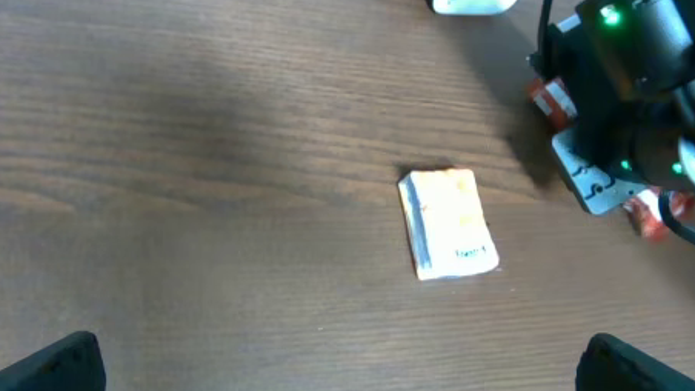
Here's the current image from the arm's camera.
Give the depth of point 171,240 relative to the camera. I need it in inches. Close to 12.4 inches.
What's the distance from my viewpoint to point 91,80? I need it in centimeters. Depth: 33.4 centimeters.
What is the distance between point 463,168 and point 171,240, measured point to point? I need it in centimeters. Straight line: 22.8 centimeters.
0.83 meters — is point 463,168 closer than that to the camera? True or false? True
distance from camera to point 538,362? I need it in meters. The depth is 0.361 meters.
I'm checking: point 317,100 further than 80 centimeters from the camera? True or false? False
